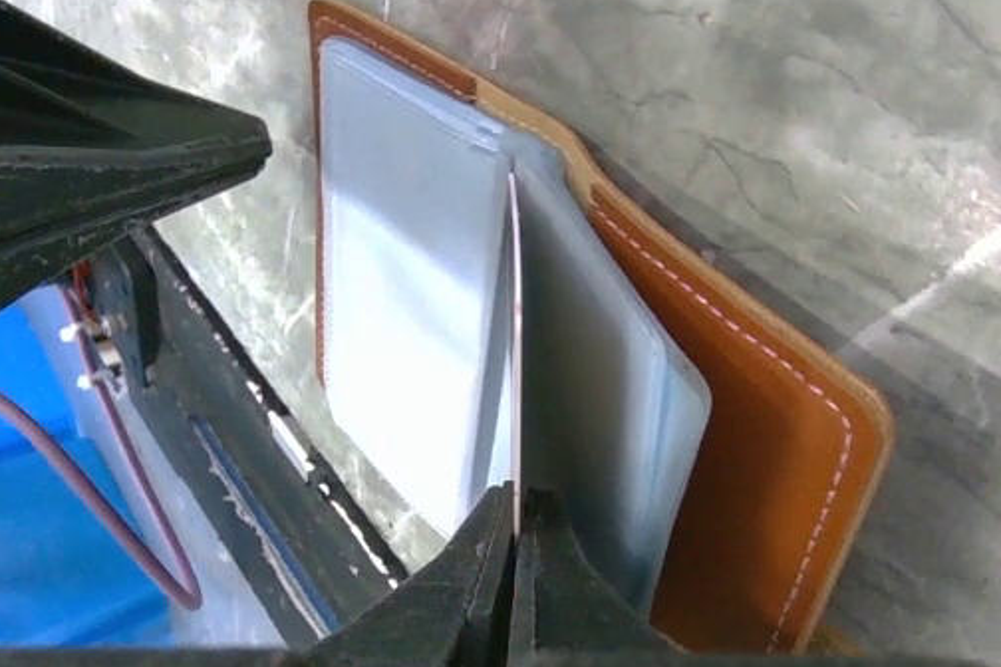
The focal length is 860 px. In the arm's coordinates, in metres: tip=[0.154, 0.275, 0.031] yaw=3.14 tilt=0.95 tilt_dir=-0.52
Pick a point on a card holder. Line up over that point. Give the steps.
Card holder: at (795, 447)
Spot straight below the gripper: (613, 467)
Error right in the picture ≈ 0.043 m
Error up in the picture ≈ 0.025 m
Picture right, in the arm's axes = (cos(yaw), sin(yaw)) = (cos(3.14), sin(3.14)) = (-1.000, 0.002)
Picture up, in the arm's axes = (-sin(yaw), cos(yaw)) = (-0.002, -1.000)
Move = error right * picture right + error up * picture up = 0.043 * (-1.000, 0.002) + 0.025 * (-0.002, -1.000) = (-0.043, -0.025) m
Target = tip + move = (0.154, 0.275) + (-0.043, -0.025) = (0.111, 0.250) m
Length of the move = sqrt((-0.043)^2 + (-0.025)^2) = 0.050 m
Lined up before moving (within 0.02 m)? 0.050 >= 0.02, so no
